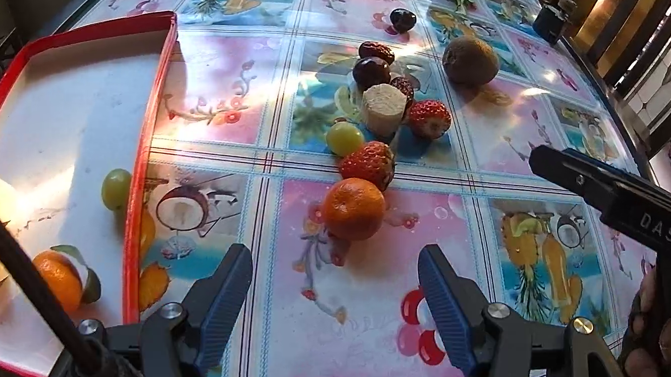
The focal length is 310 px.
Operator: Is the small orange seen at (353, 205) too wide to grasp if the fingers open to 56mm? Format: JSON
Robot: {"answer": false}
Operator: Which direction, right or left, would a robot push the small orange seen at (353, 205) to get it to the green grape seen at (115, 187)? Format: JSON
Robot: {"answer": "left"}
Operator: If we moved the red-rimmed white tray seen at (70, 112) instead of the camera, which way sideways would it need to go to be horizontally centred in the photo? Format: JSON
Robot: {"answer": "right"}
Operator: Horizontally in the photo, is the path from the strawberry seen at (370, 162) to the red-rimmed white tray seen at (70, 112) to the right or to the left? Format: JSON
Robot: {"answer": "left"}
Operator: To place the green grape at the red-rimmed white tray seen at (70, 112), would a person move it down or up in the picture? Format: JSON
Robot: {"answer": "up"}
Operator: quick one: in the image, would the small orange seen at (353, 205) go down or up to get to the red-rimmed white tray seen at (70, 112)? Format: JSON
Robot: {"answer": "up"}
